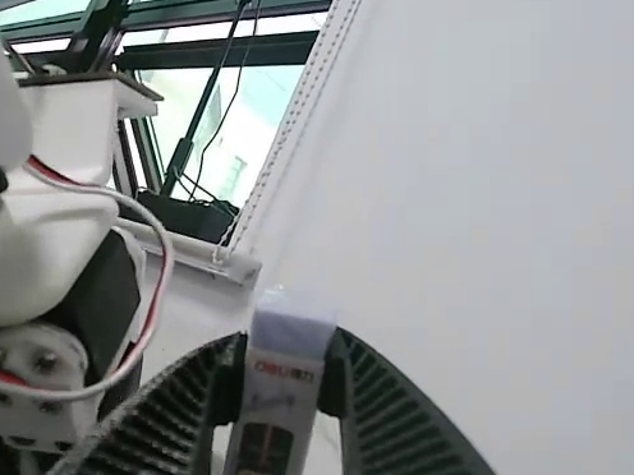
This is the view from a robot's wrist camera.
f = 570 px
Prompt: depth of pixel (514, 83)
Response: Approximately 52.7 centimetres

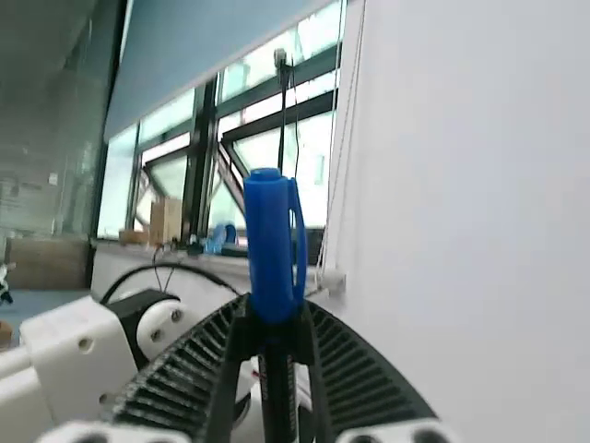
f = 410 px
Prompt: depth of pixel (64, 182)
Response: Approximately 205.3 centimetres

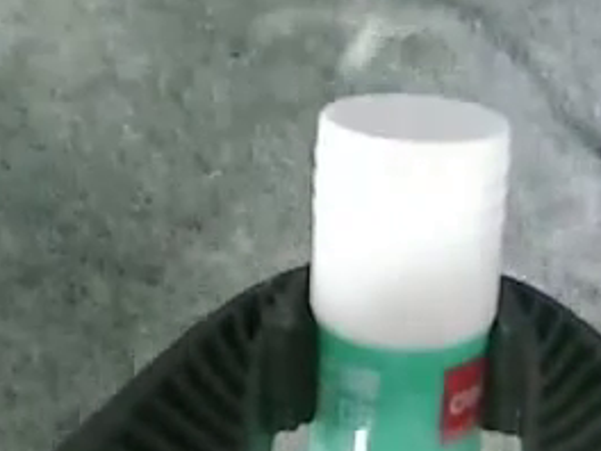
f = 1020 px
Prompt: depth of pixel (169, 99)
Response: Approximately 25.5 centimetres

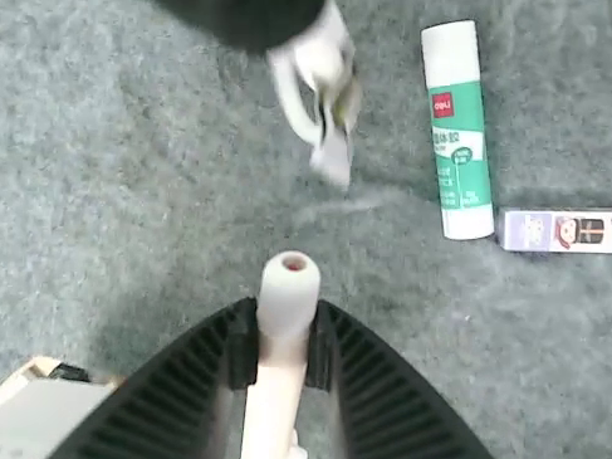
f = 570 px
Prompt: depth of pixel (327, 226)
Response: Approximately 25.0 centimetres

